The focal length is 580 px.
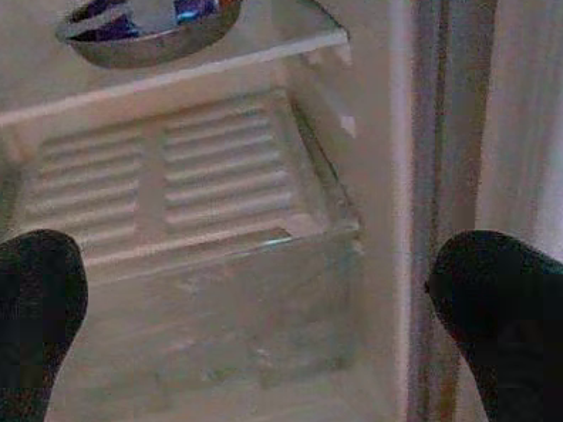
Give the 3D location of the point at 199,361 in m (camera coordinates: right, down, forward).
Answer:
(-0.090, 0.166, 0.629)

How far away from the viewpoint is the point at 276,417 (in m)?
0.63

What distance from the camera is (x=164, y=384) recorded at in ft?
2.10

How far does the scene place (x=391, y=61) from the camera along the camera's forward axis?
33.4 centimetres

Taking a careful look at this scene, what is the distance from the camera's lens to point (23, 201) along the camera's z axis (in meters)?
0.58

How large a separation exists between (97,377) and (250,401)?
0.568 ft

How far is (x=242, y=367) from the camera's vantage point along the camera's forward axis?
2.107 feet

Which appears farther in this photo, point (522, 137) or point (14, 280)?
point (522, 137)

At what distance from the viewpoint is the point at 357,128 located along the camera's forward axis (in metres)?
0.44

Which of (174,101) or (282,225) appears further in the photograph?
(174,101)

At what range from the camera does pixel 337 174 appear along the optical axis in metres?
0.54

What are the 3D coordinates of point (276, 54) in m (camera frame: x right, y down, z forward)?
(-0.004, -0.111, 0.420)

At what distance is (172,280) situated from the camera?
1.811ft

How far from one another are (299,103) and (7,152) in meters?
0.34

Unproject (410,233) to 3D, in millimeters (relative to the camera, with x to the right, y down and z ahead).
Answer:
(85, 16, 398)

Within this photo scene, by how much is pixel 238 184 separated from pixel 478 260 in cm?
45.6

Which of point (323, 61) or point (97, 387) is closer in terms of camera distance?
point (323, 61)

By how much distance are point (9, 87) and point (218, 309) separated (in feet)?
0.95

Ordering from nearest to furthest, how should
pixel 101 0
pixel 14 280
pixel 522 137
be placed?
1. pixel 14 280
2. pixel 522 137
3. pixel 101 0

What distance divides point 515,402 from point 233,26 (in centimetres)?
40.7

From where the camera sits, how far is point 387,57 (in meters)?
0.34

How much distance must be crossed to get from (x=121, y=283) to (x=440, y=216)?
1.018ft

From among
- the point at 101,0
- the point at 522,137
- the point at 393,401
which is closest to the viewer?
the point at 522,137
